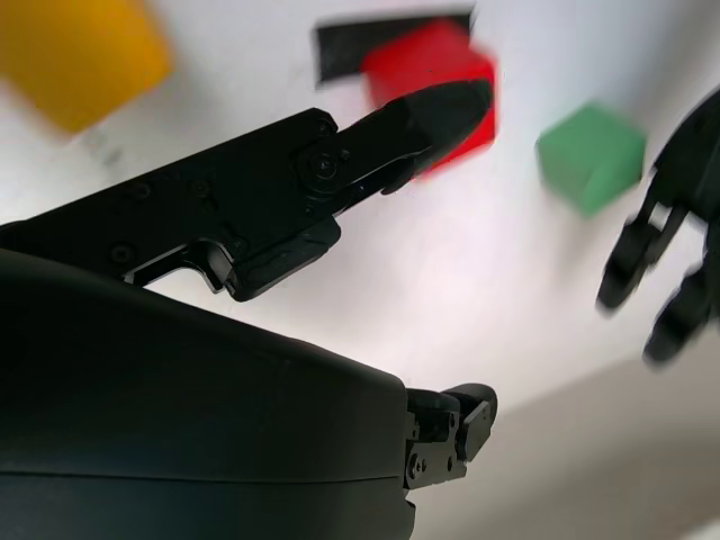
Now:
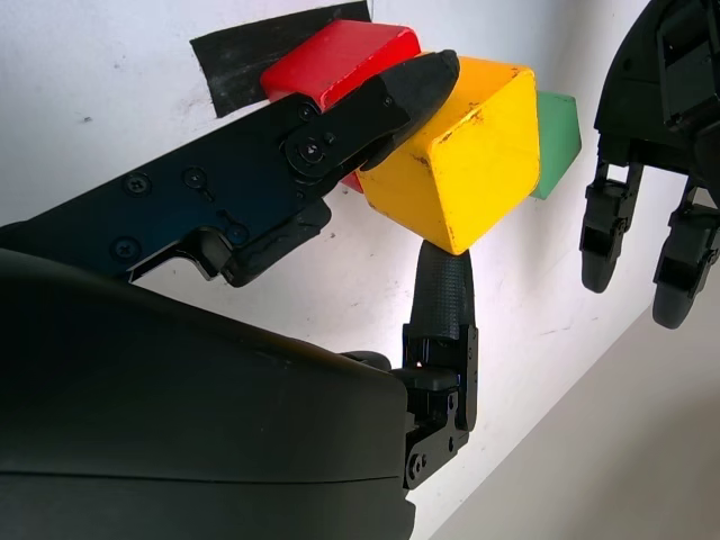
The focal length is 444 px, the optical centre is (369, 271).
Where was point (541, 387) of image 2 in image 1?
[543, 370]
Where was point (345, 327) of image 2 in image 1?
[376, 268]
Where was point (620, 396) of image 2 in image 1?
[618, 403]
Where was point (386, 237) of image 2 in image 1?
[432, 207]
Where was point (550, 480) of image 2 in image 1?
[522, 449]
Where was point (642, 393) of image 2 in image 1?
[641, 408]
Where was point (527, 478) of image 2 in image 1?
[502, 439]
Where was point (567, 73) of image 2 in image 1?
[659, 101]
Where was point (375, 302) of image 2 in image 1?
[407, 255]
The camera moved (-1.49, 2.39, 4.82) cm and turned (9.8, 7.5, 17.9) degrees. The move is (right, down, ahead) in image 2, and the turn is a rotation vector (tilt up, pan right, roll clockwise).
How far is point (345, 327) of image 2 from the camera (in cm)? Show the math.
In image 1: (376, 268)
Lens distortion: small
With the camera's turn undone = (376, 268) rotated by (-9.8, -7.5, -17.9) degrees = (329, 351)
Disparity in y = 351 - 327 = 24 px
Pixels from centre = 351 - 271 = 80 px
Depth = (focal length * move down - pixels from centre * move ahead) / disparity = (444 * 2.39 - 80 * 4.82) / 24 = (1061.16 - 385.6) / 24 = 675.56 / 24 = 28.1 cm
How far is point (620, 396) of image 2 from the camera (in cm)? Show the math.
In image 1: (618, 403)
Lens distortion: small
With the camera's turn undone = (618, 403) rotated by (-9.8, -7.5, -17.9) degrees = (596, 402)
Disparity in x = 596 - 620 = -24 px
Pixels from centre = 596 - 369 = 227 px
Depth = (focal length * move right - pixels from centre * move ahead) / disparity = (444 * (-1.49) - 227 * 4.82) / (-24) = (-661.56 - 1094.14) / (-24) = -1755.7 / (-24) = 73.2 cm
